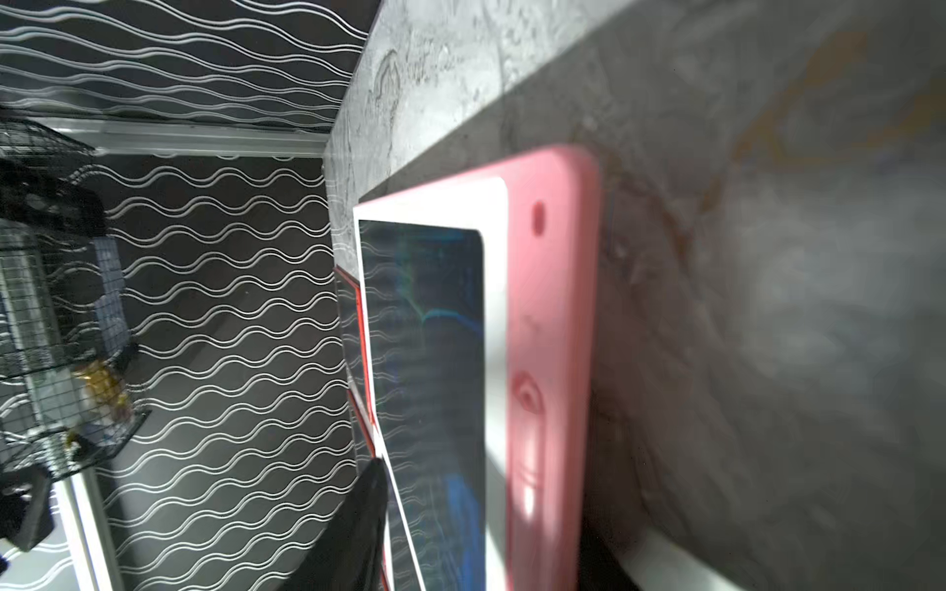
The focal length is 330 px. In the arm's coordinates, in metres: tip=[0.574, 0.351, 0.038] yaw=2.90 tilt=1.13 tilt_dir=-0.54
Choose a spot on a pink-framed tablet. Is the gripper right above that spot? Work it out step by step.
Pink-framed tablet: pixel (497, 503)
Where the gripper would land: (518, 459)
Gap right in the image ≈ 0.016 m (as if seen from straight overhead; perspective puts the point's pixel left of the landing spot)
Gap up in the image ≈ 0.004 m
Image right, in the arm's axes = (cos(yaw), sin(yaw)) = (cos(2.90), sin(2.90)) = (-0.971, 0.239)
Image up, in the arm's axes = (-sin(yaw), cos(yaw)) = (-0.239, -0.971)
Move = gap right · image right + gap up · image up = 0.016 · (-0.971, 0.239) + 0.004 · (-0.239, -0.971) = (-0.016, 0.000) m
Target = tip + move = (0.574, 0.351) + (-0.016, 0.000) = (0.558, 0.351) m
Length of the move = √((-0.016)² + 0.000²) = 0.016 m
Lined up (within 0.02 m)? 0.016 < 0.02, so yes
